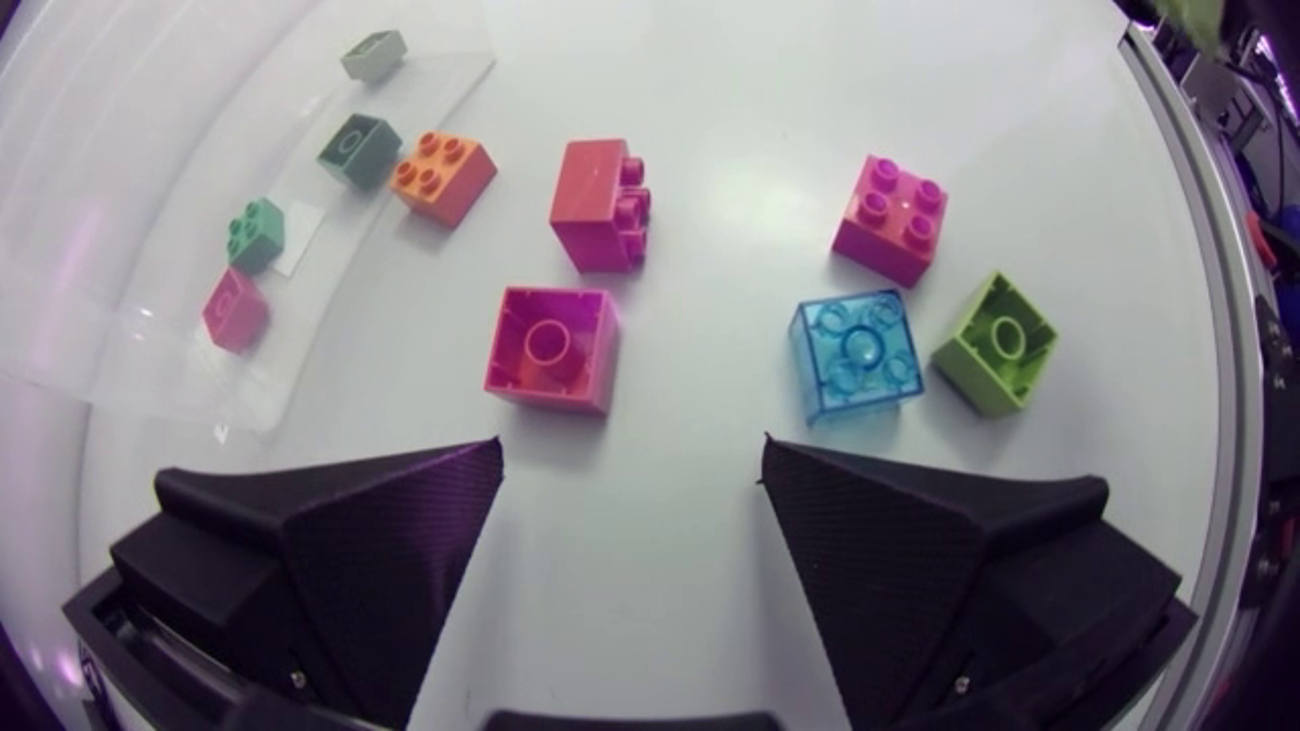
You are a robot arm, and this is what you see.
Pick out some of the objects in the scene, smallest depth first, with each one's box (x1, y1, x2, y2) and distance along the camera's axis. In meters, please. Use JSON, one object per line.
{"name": "lime green toy brick", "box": [932, 272, 1056, 418], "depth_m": 0.108}
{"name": "translucent blue toy brick", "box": [788, 290, 924, 424], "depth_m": 0.113}
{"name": "pink toy brick", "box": [833, 156, 949, 288], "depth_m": 0.123}
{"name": "pink toy brick", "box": [550, 140, 652, 272], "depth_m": 0.126}
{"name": "pink toy brick", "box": [483, 286, 618, 414], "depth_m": 0.132}
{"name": "orange toy brick", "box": [390, 132, 496, 227], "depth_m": 0.160}
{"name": "teal toy brick", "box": [317, 114, 400, 191], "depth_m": 0.177}
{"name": "teal toy brick", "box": [228, 197, 284, 276], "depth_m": 0.177}

